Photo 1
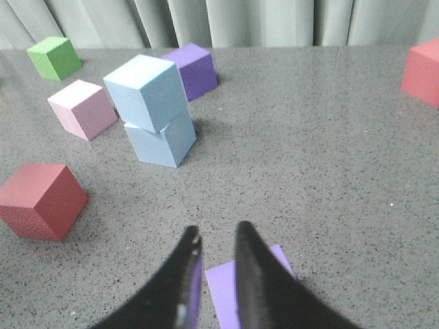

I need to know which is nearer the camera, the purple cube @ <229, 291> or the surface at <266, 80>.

the purple cube @ <229, 291>

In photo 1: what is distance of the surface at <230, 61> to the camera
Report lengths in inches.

approx. 24.3 inches

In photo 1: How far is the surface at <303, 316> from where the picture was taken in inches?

approx. 2.5 inches

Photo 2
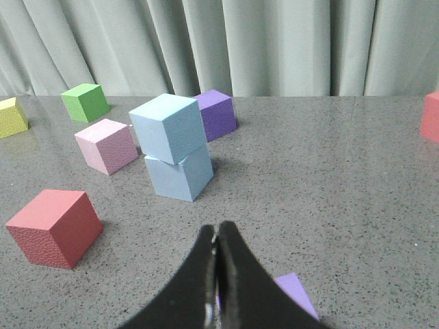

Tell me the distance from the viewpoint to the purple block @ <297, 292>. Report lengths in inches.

approx. 9.3 inches

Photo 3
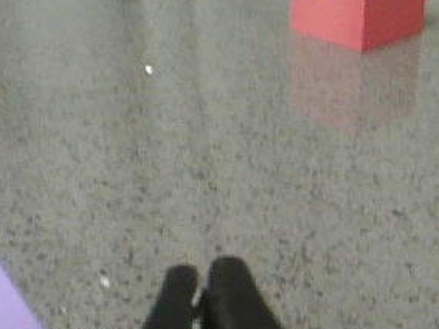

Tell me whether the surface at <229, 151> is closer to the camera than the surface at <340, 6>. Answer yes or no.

yes

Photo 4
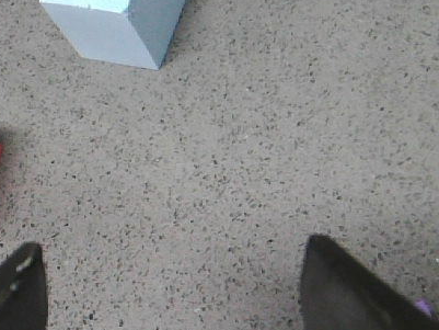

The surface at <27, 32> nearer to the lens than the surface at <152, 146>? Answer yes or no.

no

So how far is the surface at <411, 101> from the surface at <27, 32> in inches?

approx. 10.3 inches

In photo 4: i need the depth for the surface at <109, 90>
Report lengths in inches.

approx. 13.5 inches

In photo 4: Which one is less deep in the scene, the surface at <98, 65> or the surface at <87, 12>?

the surface at <87, 12>

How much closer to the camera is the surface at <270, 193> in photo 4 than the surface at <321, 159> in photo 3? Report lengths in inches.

1.9 inches

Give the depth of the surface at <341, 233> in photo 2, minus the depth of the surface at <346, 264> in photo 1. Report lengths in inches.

1.8 inches

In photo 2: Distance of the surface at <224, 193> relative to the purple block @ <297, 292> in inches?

approx. 8.3 inches

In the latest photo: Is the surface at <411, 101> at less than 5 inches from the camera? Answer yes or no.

no

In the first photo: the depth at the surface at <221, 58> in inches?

approx. 24.8 inches

